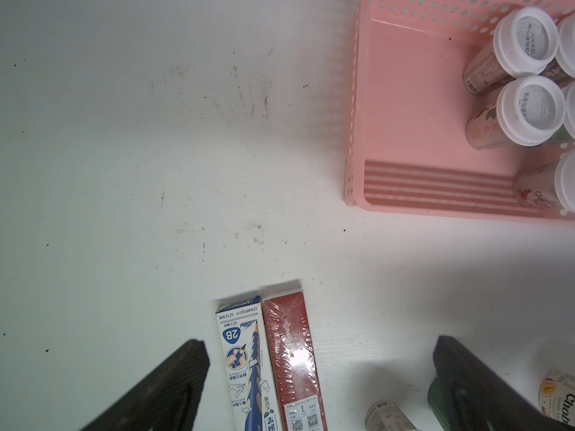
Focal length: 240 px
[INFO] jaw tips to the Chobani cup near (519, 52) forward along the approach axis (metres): 0.247
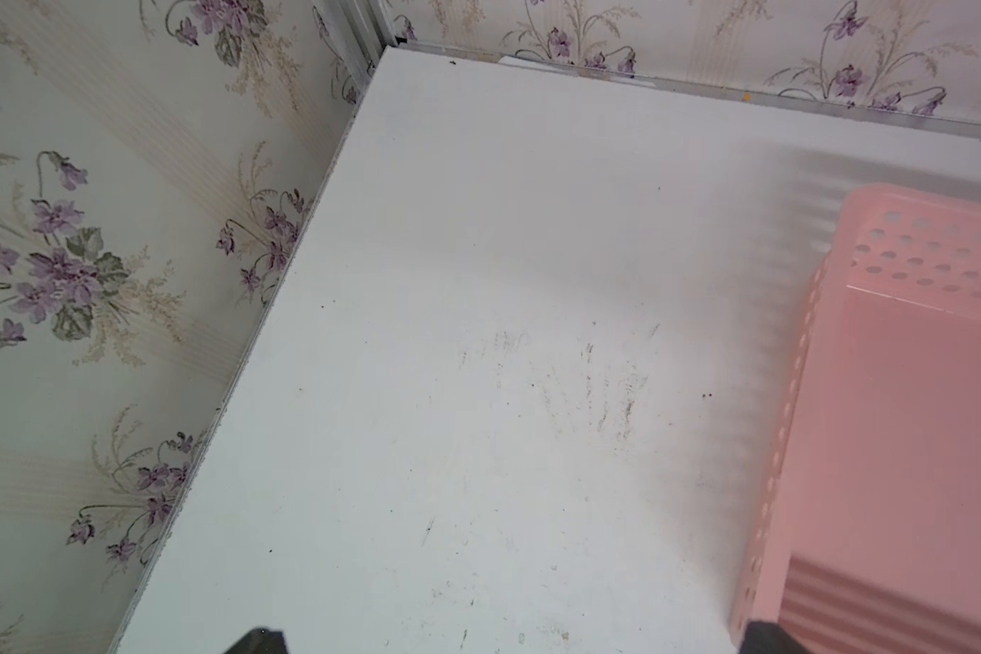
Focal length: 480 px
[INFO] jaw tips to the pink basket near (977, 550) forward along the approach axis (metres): 0.142
